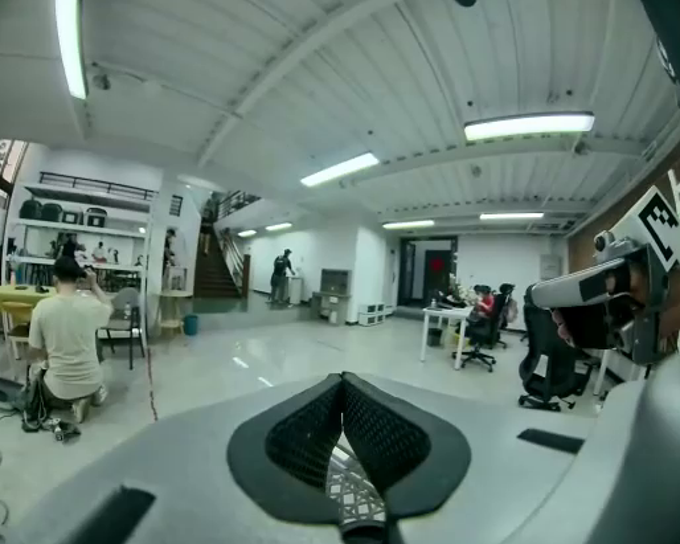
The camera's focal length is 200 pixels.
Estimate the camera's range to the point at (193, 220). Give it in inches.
167.5 inches

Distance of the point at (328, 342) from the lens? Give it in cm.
321.5 centimetres

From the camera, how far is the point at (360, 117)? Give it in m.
1.911 metres

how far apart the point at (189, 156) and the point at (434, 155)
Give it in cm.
368.8 centimetres

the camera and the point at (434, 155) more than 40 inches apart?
yes

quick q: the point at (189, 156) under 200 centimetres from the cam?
no

